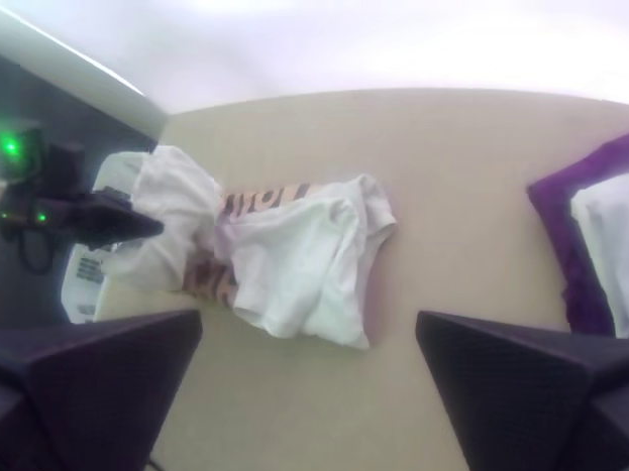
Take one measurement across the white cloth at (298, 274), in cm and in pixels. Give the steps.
Real size: about 18.0 cm
Opposite edges: (290, 335), (310, 195)
Size in the image = sqrt((310 - 290)^2 + (335 - 195)^2) = 141 px
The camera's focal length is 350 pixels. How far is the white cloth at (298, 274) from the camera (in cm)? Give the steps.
Depth = focal length * real size / size in the image = 350 * 18.0 / 141 = 44.7 cm
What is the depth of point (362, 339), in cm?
38.4
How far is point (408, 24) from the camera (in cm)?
47.9
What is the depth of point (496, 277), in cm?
33.3
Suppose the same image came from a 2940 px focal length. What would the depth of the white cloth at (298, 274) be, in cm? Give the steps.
Depth = focal length * real size / size in the image = 2940 * 18.0 / 141 = 375.3 cm
